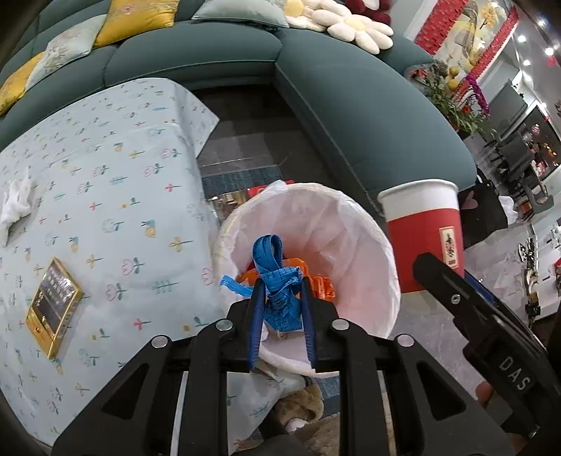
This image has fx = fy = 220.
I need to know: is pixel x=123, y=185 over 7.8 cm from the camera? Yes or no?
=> yes
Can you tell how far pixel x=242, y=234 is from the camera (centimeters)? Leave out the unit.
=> 27.3
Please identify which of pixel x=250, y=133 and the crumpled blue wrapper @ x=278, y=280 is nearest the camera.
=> crumpled blue wrapper @ x=278, y=280
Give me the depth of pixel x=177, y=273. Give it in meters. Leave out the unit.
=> 0.166
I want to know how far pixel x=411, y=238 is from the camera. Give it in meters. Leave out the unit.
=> 0.115
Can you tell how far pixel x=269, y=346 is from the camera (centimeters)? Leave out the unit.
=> 34.0
